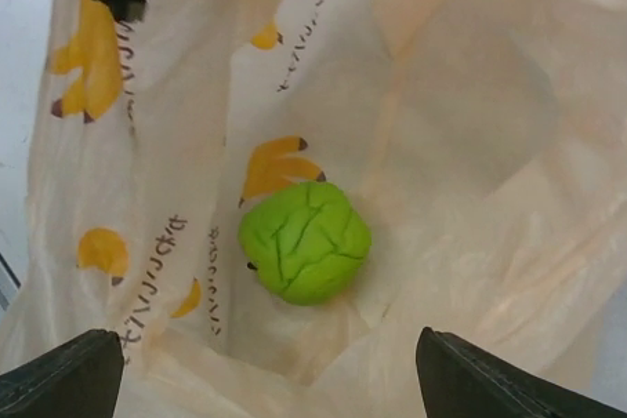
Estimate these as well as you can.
[request] Give me the fingertip distance to the plastic bag seen at column 495, row 91. Report lengths in millimetres. Digits only.
[reply] 262
